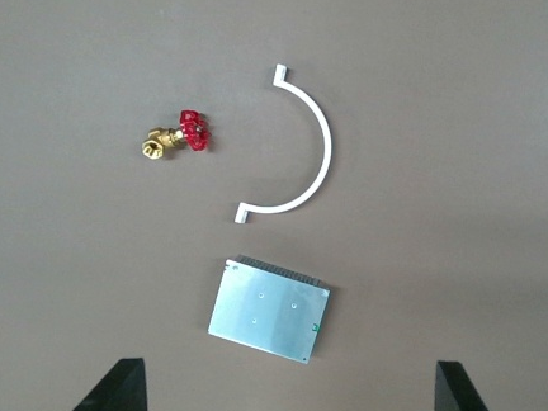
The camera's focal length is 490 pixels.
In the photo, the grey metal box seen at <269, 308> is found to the left of the gripper.
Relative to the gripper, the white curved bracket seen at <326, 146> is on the right.
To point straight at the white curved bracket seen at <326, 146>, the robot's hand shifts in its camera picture up.
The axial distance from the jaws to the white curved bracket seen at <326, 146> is 43.4 centimeters.
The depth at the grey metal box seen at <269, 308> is 60.0 centimeters.
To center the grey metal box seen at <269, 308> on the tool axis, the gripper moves 5.4 centimeters left and 10.6 centimeters down.
